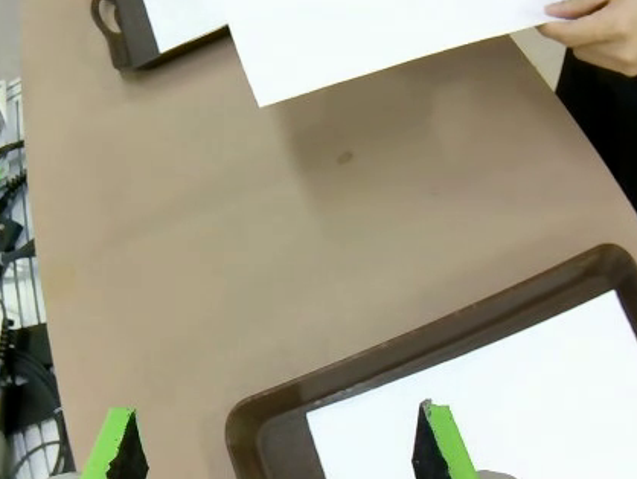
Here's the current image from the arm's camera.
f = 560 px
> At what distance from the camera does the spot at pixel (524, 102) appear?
I'd estimate 18.6 in.
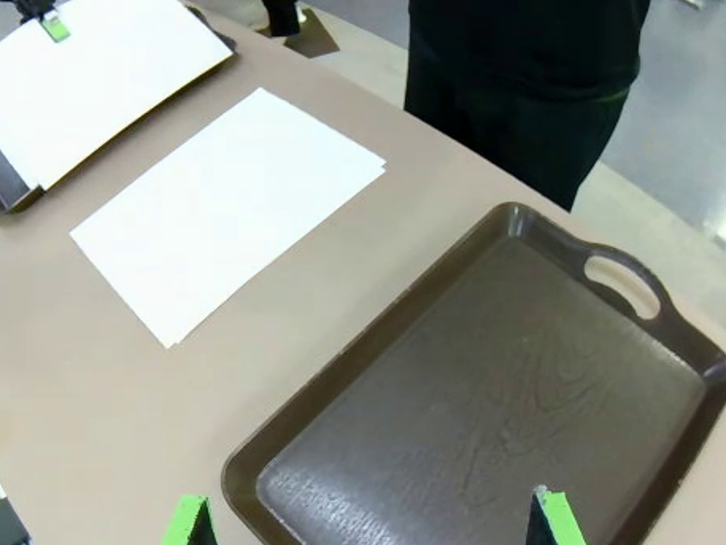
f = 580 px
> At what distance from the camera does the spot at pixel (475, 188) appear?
I'd estimate 20.9 in.
